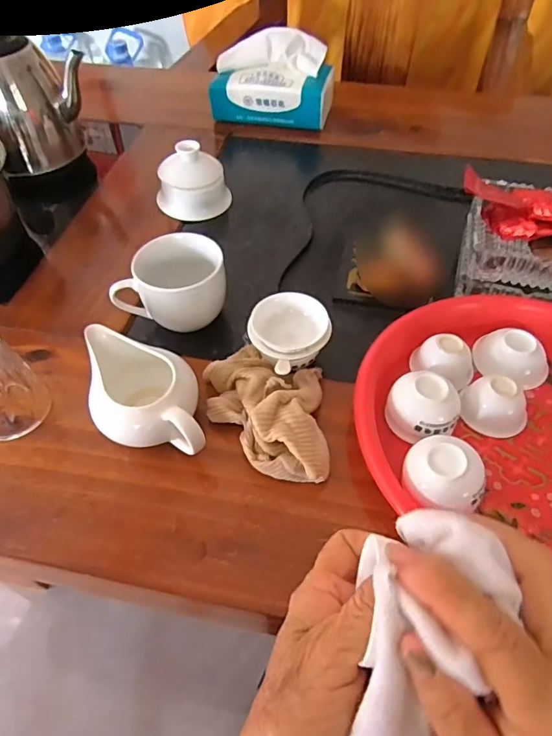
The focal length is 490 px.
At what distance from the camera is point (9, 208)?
52.2 centimetres

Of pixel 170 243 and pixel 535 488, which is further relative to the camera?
pixel 170 243

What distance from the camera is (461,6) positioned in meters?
1.291

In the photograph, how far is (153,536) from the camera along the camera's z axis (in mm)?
345

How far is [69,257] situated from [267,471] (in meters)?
0.341

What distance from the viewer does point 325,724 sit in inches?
8.03

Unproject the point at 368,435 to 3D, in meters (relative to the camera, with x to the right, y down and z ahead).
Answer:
(0.067, 0.048, 0.356)

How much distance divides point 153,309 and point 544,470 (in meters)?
0.336

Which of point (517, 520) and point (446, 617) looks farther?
point (517, 520)

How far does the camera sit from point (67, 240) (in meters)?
0.556

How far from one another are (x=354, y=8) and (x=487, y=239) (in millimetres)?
1095

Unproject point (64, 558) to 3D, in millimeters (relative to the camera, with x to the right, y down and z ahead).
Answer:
(-143, 129, 334)

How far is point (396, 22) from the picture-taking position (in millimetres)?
1216

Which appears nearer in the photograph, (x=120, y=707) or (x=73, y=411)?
(x=73, y=411)

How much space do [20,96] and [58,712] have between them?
967 millimetres

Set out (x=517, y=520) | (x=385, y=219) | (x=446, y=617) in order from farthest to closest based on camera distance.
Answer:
(x=385, y=219), (x=517, y=520), (x=446, y=617)

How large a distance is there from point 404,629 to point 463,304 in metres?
0.317

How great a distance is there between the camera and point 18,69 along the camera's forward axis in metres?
0.549

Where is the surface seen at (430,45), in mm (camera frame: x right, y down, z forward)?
(423, -883, 1351)

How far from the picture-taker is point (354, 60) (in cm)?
129.0

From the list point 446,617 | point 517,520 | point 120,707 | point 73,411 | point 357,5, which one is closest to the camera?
point 446,617

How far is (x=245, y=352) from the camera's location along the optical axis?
1.379 ft

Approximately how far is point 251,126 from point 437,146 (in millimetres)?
256
